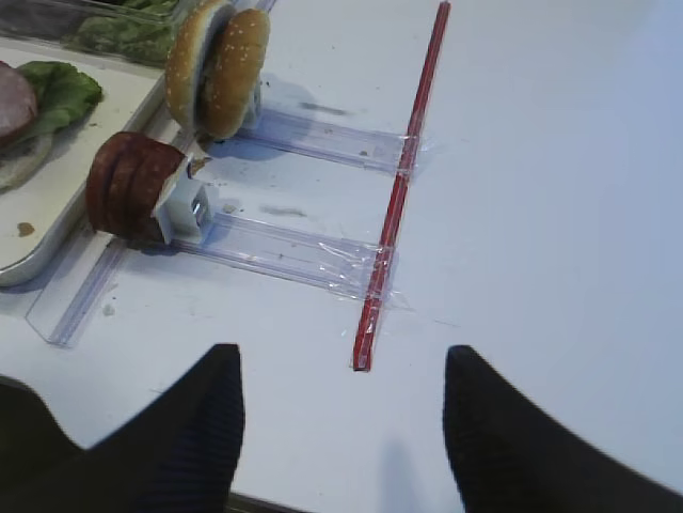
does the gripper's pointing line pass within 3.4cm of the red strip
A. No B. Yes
A
